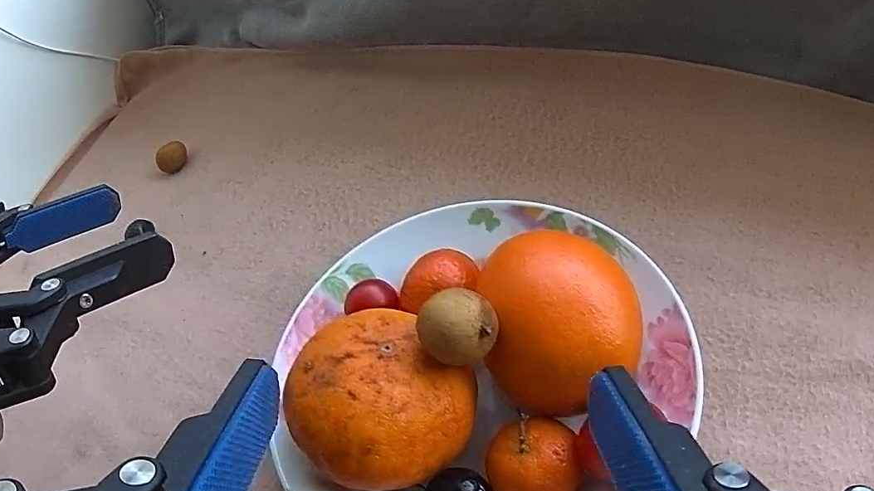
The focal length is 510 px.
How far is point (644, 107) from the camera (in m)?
0.30
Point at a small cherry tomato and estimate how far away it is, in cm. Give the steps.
Position in the image: (372, 292)
Endpoints: (346, 297), (397, 292)
Apparent span = sqrt((397 - 346)^2 + (297 - 292)^2) = 51 px
Actual span ≈ 2.3 cm
Depth = focal length * actual span / apparent span = 510 * 2.3 / 51 = 23.0 cm
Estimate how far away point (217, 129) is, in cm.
40.8
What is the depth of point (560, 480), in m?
0.16
